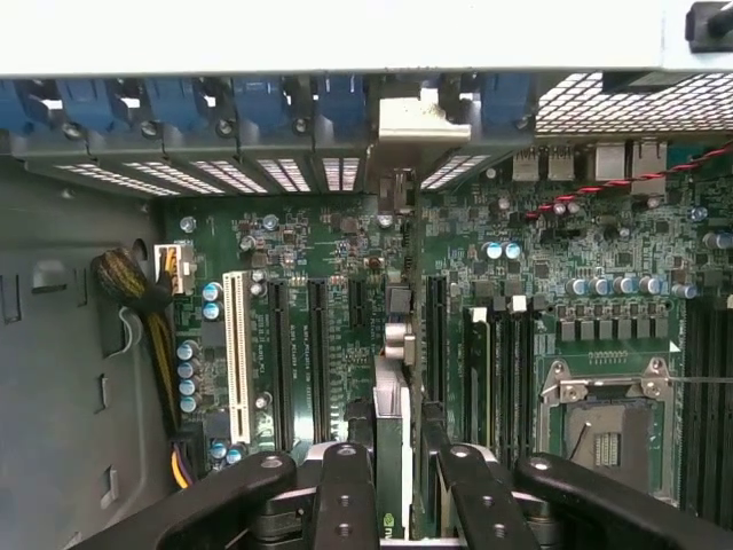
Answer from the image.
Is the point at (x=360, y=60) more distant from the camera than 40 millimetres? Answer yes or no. Yes.
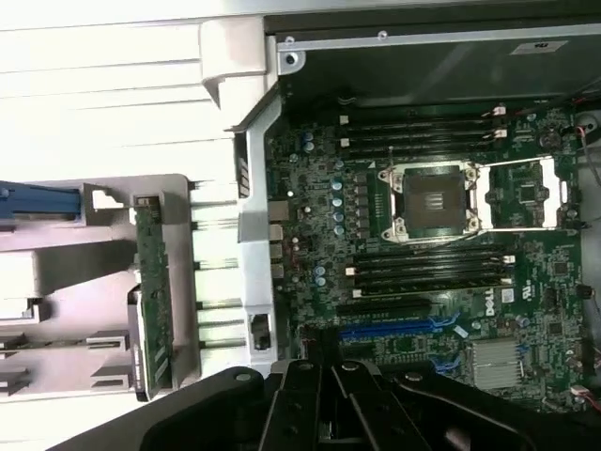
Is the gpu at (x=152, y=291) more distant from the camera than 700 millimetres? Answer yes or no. No.
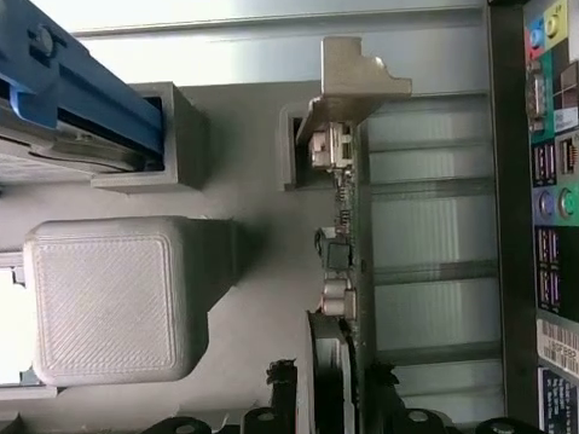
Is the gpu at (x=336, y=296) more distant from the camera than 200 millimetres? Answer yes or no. No.
